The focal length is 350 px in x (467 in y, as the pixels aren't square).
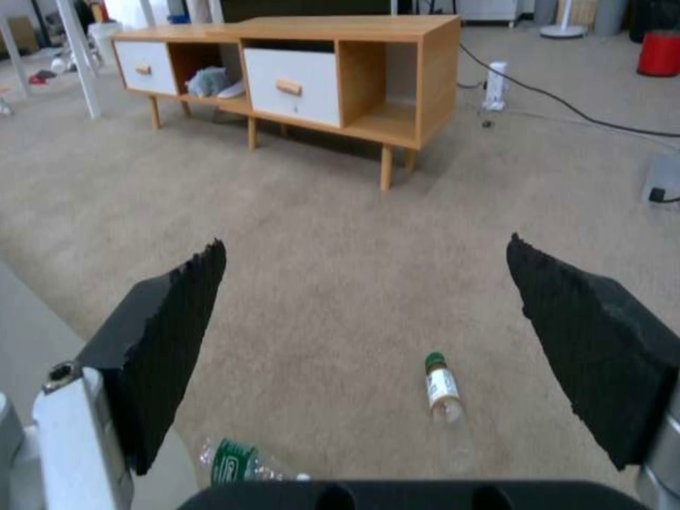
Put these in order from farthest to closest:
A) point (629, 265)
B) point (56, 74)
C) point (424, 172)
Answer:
point (56, 74) → point (424, 172) → point (629, 265)

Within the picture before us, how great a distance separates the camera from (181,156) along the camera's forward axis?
1.63 metres

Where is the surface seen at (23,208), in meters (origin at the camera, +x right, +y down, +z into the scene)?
(-1.259, -0.139, 1.373)

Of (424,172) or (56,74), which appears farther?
(56,74)

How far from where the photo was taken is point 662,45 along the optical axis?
179.8cm

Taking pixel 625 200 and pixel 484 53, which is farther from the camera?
pixel 484 53

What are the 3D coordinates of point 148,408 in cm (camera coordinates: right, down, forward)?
(-4.1, 2.5, 7.4)

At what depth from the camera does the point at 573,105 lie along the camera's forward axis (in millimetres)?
1648

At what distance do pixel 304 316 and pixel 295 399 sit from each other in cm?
18.4

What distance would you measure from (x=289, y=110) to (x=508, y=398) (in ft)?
3.45

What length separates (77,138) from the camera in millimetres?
1940

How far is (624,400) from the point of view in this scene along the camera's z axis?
0.08 meters

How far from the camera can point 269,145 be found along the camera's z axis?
5.315 ft

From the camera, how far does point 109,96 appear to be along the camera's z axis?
258.5 centimetres

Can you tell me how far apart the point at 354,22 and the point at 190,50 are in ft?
3.05

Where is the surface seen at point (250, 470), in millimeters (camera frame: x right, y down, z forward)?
(-136, 246, 524)

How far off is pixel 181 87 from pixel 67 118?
1148mm

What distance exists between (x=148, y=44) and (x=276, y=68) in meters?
0.81

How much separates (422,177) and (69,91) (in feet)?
10.05

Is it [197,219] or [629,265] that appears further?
[197,219]

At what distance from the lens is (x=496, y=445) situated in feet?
1.90

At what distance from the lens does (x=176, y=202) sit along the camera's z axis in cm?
129.5

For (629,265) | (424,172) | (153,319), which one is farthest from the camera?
(424,172)
